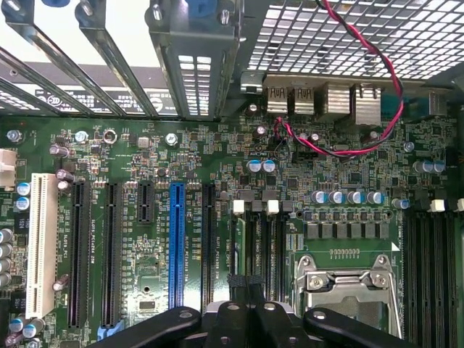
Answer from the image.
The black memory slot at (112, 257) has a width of 1.1 cm.
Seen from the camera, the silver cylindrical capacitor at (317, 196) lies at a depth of 19.6 cm.
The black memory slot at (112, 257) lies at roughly 18.3 cm from the camera.
